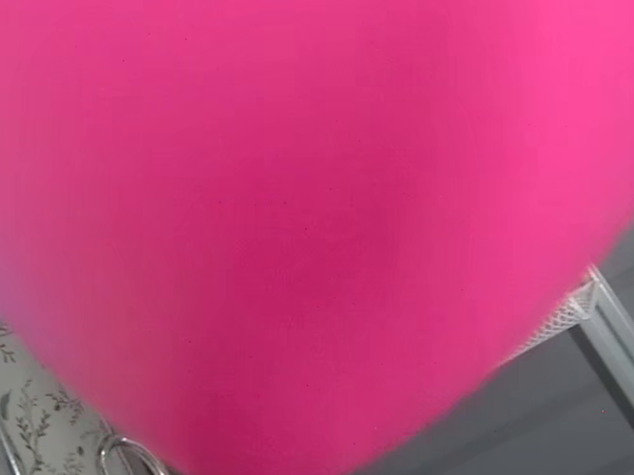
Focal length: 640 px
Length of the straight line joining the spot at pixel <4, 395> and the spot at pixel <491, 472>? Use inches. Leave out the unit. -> 17.0
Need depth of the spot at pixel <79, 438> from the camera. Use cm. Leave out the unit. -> 62.3
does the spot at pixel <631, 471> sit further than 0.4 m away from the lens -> yes
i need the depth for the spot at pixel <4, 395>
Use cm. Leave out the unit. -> 57.5
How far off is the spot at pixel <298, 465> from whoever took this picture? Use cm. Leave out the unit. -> 7.8
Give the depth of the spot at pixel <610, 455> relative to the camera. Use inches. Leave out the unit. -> 21.5
